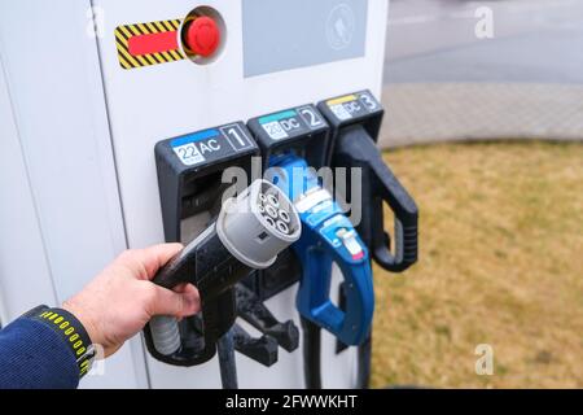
Would you mind estimating how wide the grey charging connector at column 228, row 252 is?
60 millimeters.
what is distance of the charging connector label at column 210, row 144 to the camera
1028 millimeters.
For this photo, is the grey charging connector at column 228, row 252 or the black connector grip at column 375, row 197 closer to the camera?
The grey charging connector.
For the log: distance between the grey charging connector at column 228, row 252 and the blue charging connector at column 327, row 252?
258 millimeters.
Would you say the blue charging connector at column 327, row 252 is wider than 58 millimeters?
Yes.
what length is the charging connector label at column 210, row 144
87 millimeters.
The black connector grip at column 375, row 197 width?
63 millimeters.
